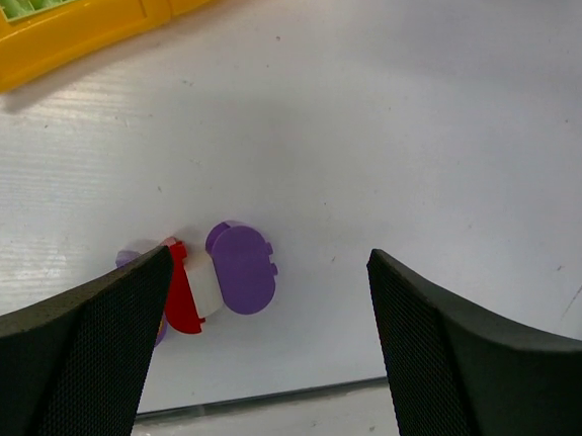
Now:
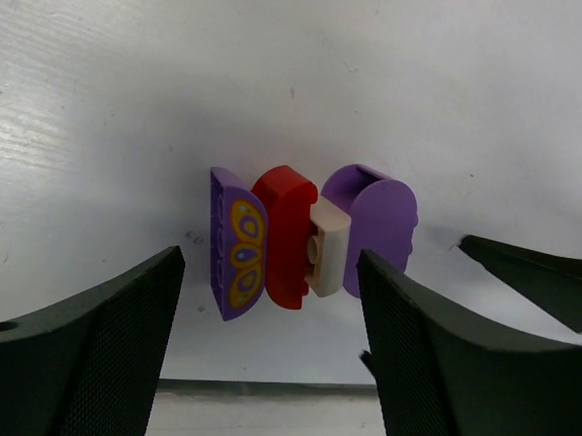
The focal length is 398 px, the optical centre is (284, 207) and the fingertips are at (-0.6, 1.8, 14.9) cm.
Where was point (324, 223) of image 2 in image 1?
[188, 268]
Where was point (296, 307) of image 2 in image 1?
[196, 331]
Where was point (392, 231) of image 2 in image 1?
[250, 261]
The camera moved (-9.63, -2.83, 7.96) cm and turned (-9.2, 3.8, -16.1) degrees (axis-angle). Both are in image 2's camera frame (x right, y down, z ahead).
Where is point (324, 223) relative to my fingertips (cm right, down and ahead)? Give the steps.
In image 1: (188, 268)
Lens distortion: small
With the camera's turn undone = (188, 268) rotated by (9.2, -3.8, 16.1) degrees = (156, 172)
Disparity in x = 156 - 324 = -168 px
Pixels from centre = 156 - 284 = -128 px
Depth = (focal length * move right - pixels from centre * move ahead) / disparity = (398 * (-9.63) - (-128) * 7.96) / (-168) = (-3832.74 - (-1018.88)) / (-168) = -2813.86 / (-168) = 16.7 cm
Right of the camera = (x - centre x) * depth / focal length = (324 - 284) * 16.7 / 398 = 1.7 cm
Down from the camera = (y - centre y) * depth / focal length = (223 - 207) * 16.7 / 398 = 0.7 cm
From the fingertips = (right, down, depth) - fingertips = (1.7, 0.7, 16.7) - (-0.6, 1.8, 14.9) = (2.3, -1.1, 1.8) cm
Between the fingers? no
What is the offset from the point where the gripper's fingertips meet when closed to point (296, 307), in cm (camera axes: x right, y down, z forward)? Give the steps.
In image 1: (196, 331)
Lens distortion: small
With the camera's turn undone = (196, 331) rotated by (9.2, -3.8, 16.1) degrees = (149, 234)
Disparity in x = 149 - 296 = -147 px
Pixels from centre = 149 - 284 = -135 px
Depth = (focal length * move right - pixels from centre * move ahead) / disparity = (398 * (-9.63) - (-135) * 7.96) / (-147) = (-3832.74 - (-1074.6)) / (-147) = -2758.14 / (-147) = 18.8 cm
Right of the camera = (x - centre x) * depth / focal length = (296 - 284) * 18.8 / 398 = 0.6 cm
Down from the camera = (y - centre y) * depth / focal length = (307 - 207) * 18.8 / 398 = 4.7 cm
From the fingertips = (right, down, depth) - fingertips = (0.6, 4.7, 18.8) - (-0.6, 1.8, 14.9) = (1.2, 2.9, 3.9) cm
Between the fingers? no
